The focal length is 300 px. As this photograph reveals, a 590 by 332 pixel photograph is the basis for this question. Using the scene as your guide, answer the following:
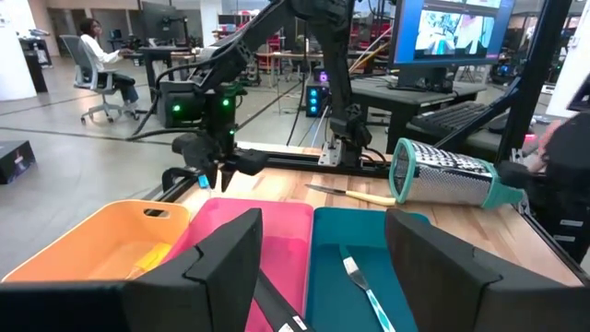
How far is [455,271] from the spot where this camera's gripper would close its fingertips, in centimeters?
5.0

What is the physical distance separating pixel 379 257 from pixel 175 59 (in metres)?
3.536

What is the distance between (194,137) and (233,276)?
44.4cm

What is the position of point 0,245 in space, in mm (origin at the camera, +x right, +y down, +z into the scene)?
(-1727, 446, 1721)

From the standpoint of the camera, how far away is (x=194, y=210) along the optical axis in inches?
23.64

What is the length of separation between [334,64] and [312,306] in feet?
1.536

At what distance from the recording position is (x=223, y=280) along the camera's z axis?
6.7cm

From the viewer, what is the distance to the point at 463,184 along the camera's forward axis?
0.598 m

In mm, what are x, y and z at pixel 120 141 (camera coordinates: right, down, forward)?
(-1820, -283, 3046)

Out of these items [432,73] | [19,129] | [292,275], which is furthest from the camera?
[19,129]

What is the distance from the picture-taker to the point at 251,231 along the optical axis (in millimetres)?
87

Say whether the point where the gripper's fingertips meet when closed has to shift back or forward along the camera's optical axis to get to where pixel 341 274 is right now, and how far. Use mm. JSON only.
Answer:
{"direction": "forward", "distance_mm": 346}

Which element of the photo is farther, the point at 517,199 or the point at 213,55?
the point at 517,199

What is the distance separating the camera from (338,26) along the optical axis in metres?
0.579

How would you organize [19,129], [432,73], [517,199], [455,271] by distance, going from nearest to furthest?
[455,271] → [517,199] → [432,73] → [19,129]

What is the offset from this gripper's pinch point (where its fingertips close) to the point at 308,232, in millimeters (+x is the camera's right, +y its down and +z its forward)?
(8, 86, 381)

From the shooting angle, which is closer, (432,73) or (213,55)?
(213,55)

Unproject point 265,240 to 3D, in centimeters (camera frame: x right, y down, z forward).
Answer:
(-5.4, 11.7, 49.3)

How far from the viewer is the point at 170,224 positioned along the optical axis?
48.9cm

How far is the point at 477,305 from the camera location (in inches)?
2.36

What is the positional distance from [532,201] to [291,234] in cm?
48.2

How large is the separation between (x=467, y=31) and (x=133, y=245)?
4.121 ft

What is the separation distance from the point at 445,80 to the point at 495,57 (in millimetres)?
307

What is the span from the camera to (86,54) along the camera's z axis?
2.999 m

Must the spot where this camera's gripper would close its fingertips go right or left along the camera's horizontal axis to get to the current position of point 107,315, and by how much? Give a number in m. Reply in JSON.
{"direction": "left", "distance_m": 0.033}

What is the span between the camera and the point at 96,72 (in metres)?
3.069

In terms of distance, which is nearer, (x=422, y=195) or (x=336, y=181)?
(x=422, y=195)
